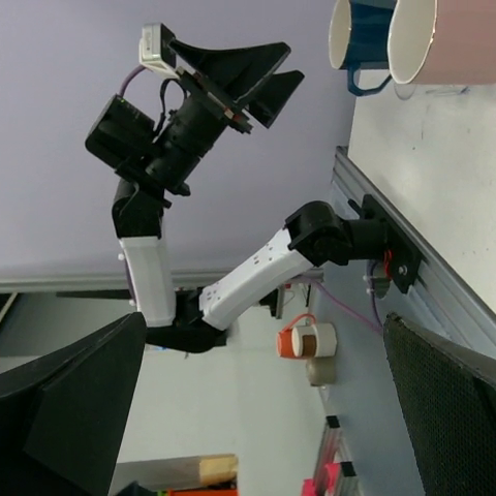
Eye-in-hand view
How far must the arm move sideways so the gripper is aligned with the pale pink cup? Measure in centimetres. -> Right 13.5 cm.
Please estimate how far the pale pink cup lies ahead of the gripper tips along its pointing axis. Measure in centimetres. -> 23.4 cm.
How far left/right must the TCP travel to sit in line with the blue mug? Measure in centimetres. -> Right 10.8 cm.
Find the distance between the blue mug and the camera. Measure in centimetres. -> 46.3 cm.
